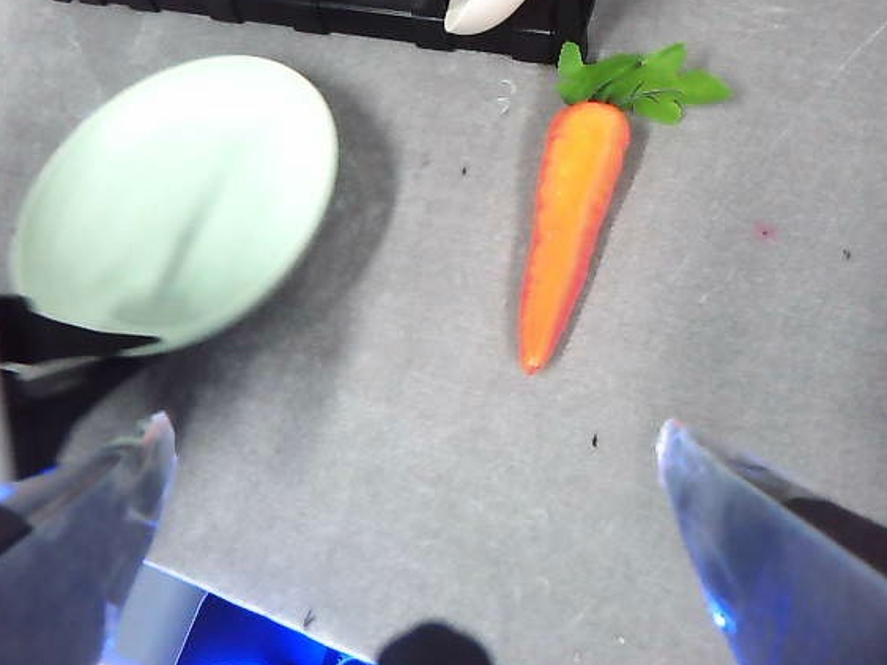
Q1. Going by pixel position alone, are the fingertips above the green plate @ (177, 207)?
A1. nope

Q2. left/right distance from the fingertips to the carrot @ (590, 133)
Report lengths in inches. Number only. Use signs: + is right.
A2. 3.3

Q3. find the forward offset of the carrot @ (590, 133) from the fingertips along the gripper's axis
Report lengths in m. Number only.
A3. 0.242

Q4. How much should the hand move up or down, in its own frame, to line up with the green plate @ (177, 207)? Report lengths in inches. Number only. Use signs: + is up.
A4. -1.1

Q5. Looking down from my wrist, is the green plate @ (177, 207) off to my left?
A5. yep

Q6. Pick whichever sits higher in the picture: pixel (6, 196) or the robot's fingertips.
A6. pixel (6, 196)

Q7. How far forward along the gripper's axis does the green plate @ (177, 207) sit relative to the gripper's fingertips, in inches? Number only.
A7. 11.9

